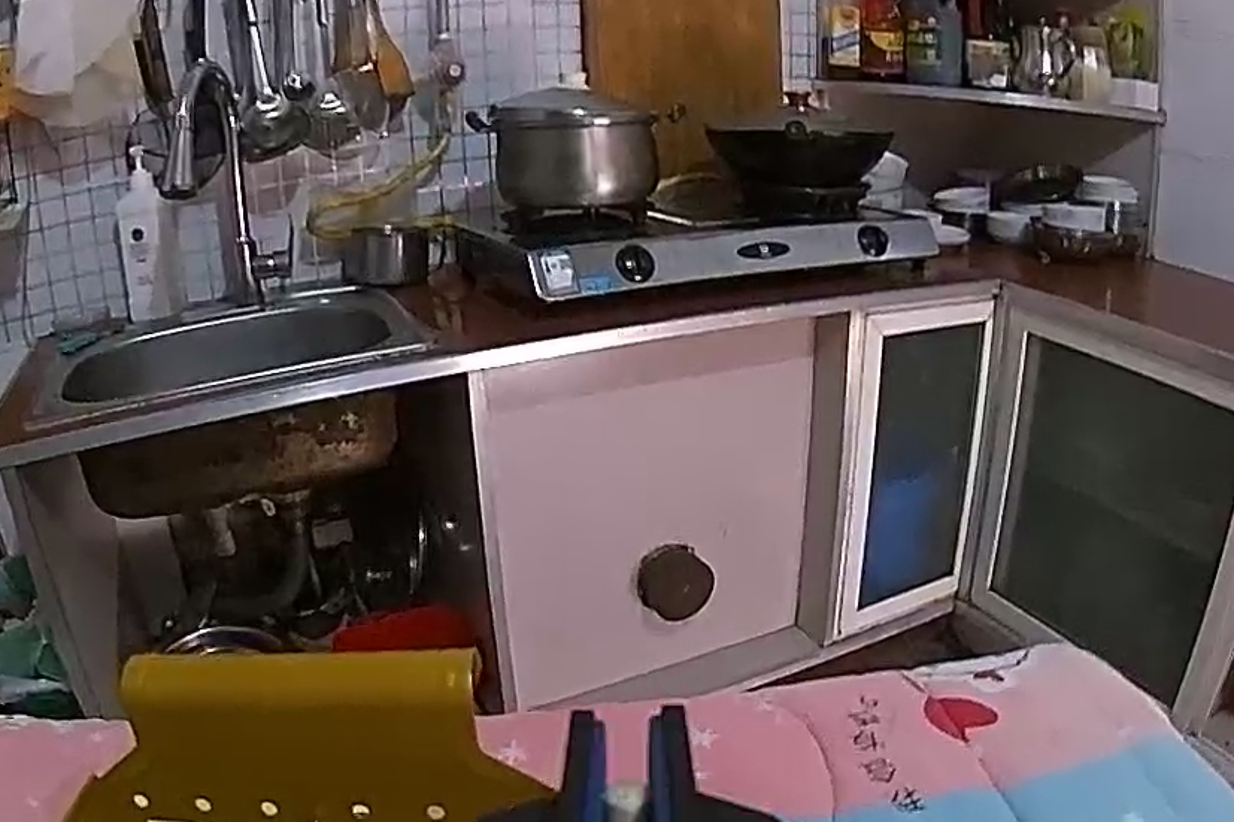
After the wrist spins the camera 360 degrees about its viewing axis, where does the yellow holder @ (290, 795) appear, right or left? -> left
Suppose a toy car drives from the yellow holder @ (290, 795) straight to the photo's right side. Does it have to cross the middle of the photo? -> yes
